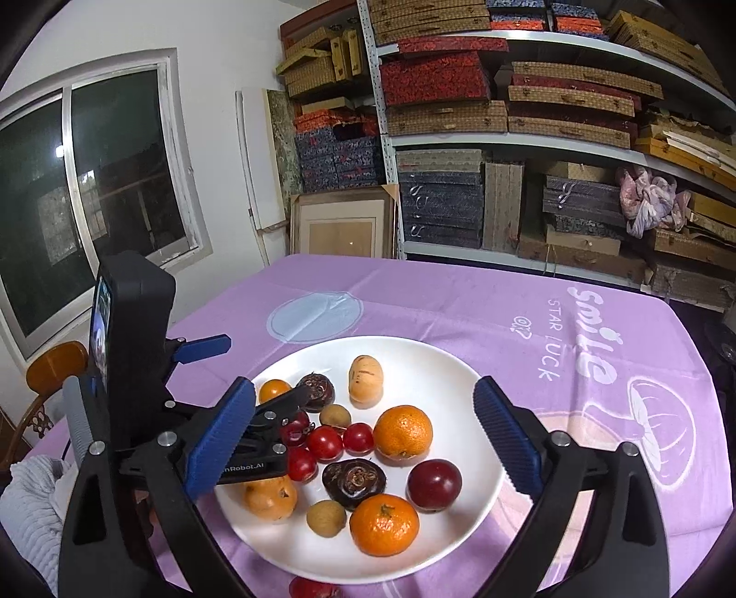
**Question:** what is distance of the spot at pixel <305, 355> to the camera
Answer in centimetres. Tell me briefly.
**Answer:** Looks like 31.7 cm.

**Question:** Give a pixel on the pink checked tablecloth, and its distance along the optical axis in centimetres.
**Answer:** No pink checked tablecloth in view, so I can't say.

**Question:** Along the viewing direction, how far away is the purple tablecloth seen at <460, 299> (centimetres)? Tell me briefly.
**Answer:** The camera is 44.2 cm from the purple tablecloth seen at <460, 299>.

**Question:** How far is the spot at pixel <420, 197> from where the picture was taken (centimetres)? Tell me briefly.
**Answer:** Roughly 123.0 cm from the viewpoint.

